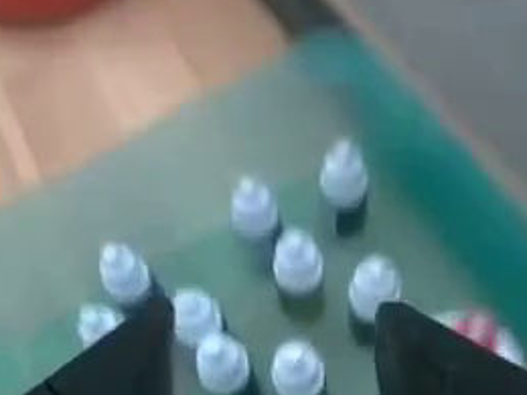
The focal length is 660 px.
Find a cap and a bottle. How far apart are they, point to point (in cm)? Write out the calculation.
Cap: pixel (378, 280), depth ≈ 21.9 cm
Bottle: pixel (345, 181), depth ≈ 24.7 cm
Offset in the image plane ≈ 3.6 cm
Depth offset = 24.7 − 21.9 = 2.8 cm
Distance = √(offset in the image plane² + depth offset²) = √(3.6² + 2.8²) = 4.6 cm
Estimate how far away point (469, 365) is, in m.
0.08
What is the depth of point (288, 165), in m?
0.29
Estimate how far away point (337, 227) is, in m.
0.27
